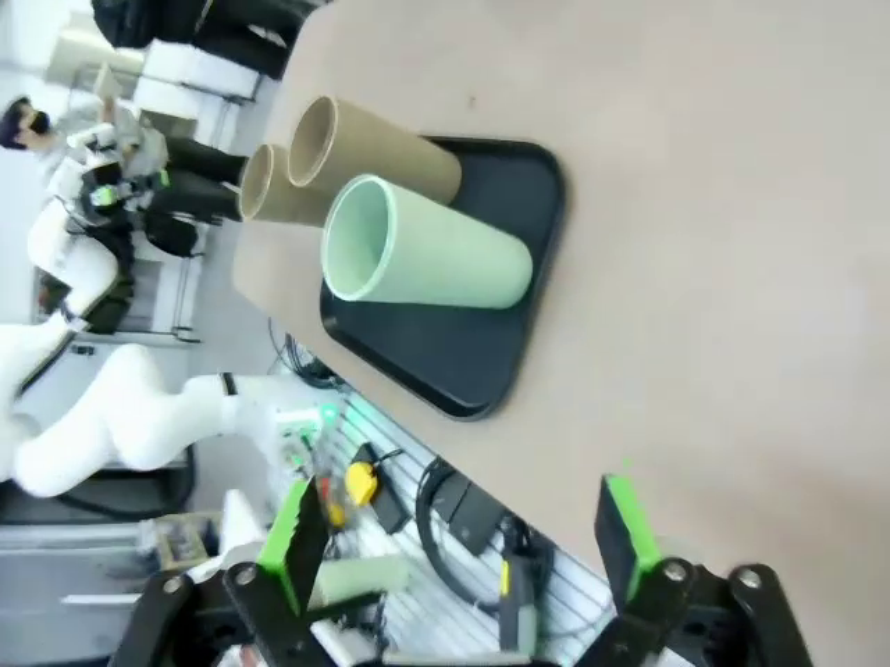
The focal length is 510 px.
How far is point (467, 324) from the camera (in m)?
0.475
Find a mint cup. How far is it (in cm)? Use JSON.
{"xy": [394, 246], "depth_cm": 30.9}
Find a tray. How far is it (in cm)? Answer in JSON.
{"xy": [455, 357], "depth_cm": 48.5}
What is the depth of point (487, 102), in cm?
47.7
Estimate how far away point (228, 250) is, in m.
3.465
